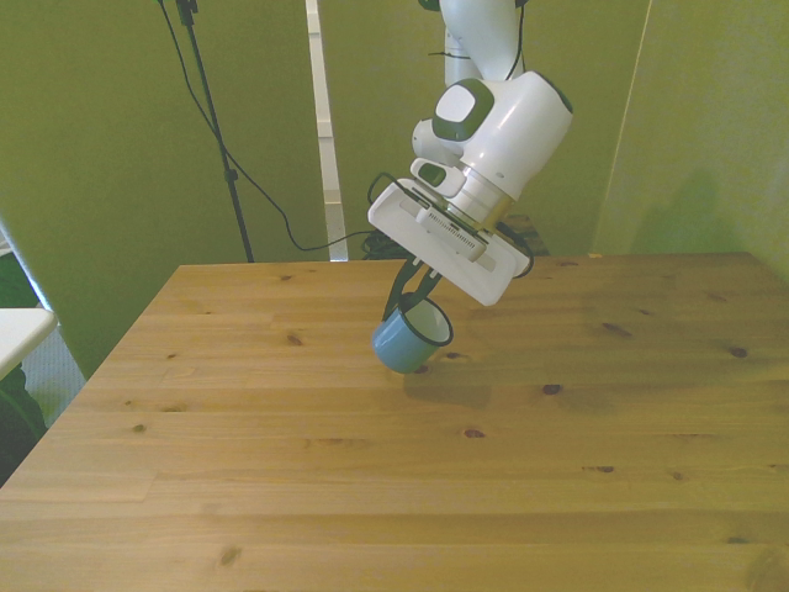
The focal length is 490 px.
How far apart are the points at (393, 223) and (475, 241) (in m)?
0.103
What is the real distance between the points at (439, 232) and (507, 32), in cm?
33.3
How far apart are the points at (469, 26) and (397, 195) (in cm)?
30.4
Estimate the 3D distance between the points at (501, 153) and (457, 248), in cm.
12.2
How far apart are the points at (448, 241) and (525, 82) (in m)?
0.199
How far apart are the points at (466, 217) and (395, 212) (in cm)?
9.0
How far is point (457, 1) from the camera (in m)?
0.686
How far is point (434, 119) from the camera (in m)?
0.614
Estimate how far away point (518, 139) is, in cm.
54.0
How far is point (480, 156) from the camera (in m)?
0.561
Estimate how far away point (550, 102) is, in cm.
53.1
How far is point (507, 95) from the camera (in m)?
0.558
